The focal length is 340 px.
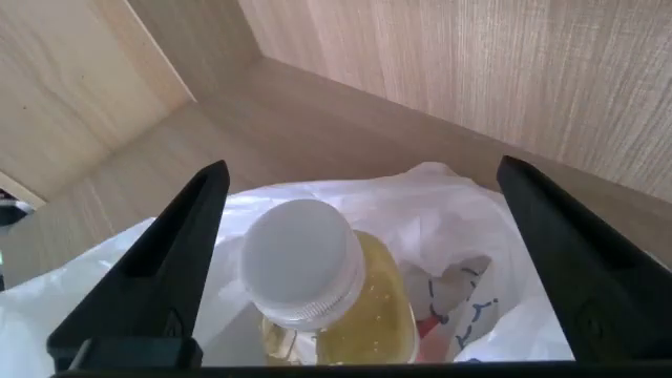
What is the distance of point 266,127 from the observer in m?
0.47

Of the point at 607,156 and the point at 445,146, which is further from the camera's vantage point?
the point at 445,146

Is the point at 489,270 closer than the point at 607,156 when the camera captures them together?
Yes

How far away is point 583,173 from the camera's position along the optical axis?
282mm

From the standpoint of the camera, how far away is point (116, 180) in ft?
1.63

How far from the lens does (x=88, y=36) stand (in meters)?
0.45

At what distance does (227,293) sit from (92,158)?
40.0 cm

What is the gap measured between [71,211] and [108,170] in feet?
0.26

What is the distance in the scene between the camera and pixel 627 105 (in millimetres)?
232

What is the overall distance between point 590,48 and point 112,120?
1.892ft

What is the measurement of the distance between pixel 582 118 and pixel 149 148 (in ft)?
1.78

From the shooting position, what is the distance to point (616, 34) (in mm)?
211

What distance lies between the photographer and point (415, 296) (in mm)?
234

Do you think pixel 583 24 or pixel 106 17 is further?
pixel 106 17

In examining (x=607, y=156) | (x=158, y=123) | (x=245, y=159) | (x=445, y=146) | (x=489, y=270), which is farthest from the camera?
(x=158, y=123)

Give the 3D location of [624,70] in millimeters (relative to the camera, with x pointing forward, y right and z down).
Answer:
(221, 189, -77)

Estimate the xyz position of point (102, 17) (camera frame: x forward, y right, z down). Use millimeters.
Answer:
(450, -302, -227)

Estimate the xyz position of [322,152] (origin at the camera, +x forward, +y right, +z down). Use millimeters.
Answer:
(399, -11, -43)

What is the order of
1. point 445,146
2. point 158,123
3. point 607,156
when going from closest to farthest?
point 607,156 < point 445,146 < point 158,123

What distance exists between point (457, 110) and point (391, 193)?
0.19 meters

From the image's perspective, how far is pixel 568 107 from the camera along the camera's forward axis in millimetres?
262

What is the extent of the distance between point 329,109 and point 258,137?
0.10 meters

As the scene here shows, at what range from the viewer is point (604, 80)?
23.2cm
